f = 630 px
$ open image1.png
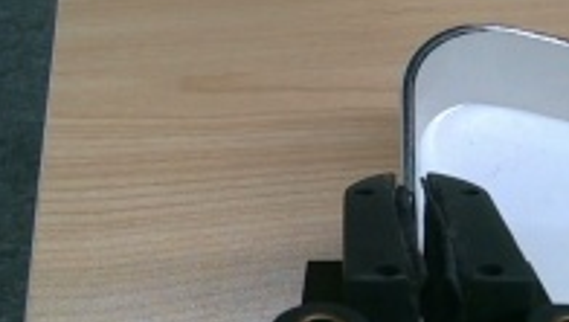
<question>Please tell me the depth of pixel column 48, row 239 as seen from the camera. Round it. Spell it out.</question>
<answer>sixteen centimetres</answer>
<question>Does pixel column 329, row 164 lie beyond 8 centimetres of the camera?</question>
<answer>yes</answer>
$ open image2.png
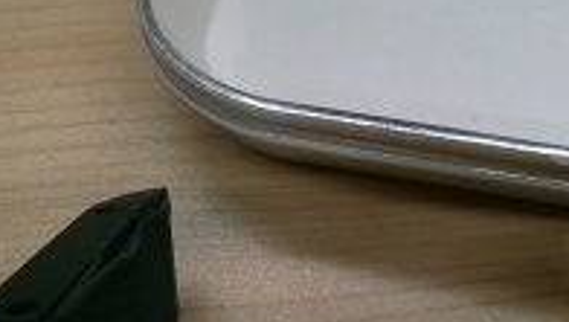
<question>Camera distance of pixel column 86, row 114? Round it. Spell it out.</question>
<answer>thirteen centimetres</answer>
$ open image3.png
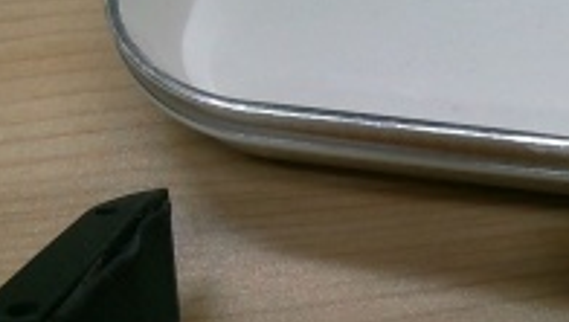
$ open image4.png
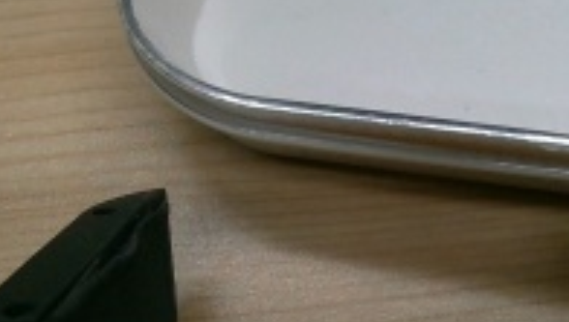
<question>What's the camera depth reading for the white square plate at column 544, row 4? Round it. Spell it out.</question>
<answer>thirteen centimetres</answer>
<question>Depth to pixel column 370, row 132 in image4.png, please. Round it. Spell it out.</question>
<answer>ten centimetres</answer>
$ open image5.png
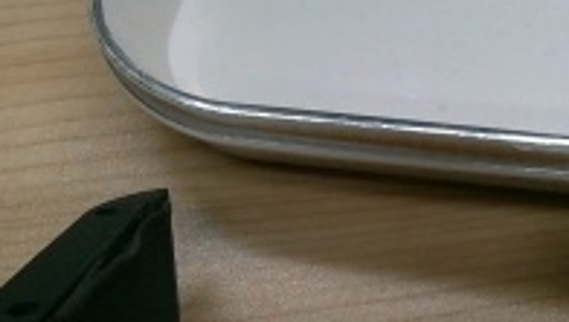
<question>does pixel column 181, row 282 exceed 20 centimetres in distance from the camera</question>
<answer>no</answer>
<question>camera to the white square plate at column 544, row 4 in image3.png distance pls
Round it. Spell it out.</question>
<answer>thirteen centimetres</answer>
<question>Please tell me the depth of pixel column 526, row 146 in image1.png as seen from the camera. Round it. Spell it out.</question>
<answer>eighteen centimetres</answer>
